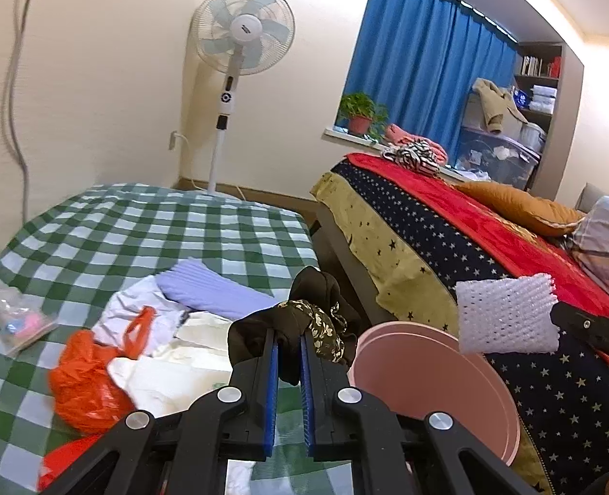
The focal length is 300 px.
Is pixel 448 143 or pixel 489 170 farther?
pixel 448 143

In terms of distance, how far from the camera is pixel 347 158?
44.27 inches

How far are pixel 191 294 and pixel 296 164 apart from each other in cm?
143.4

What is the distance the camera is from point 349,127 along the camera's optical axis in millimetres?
1841

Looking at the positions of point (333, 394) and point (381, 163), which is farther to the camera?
point (381, 163)

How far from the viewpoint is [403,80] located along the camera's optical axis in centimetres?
203.5

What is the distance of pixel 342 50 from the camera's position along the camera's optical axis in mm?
1359

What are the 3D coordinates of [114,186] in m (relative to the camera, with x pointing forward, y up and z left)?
(0.540, 0.139, 0.409)

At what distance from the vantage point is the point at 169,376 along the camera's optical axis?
0.162 metres

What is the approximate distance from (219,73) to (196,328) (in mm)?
1502

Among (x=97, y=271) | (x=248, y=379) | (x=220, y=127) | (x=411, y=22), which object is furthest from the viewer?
(x=411, y=22)

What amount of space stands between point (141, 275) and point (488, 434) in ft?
1.626

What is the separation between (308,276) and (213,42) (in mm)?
1263

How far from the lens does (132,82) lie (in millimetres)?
600

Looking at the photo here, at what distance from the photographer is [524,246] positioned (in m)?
0.443

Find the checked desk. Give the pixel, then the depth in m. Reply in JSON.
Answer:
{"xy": [121, 237], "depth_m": 0.383}

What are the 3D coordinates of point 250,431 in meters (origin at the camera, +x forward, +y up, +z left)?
(0.062, -0.045, 0.013)

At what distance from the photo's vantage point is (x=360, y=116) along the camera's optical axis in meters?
1.762
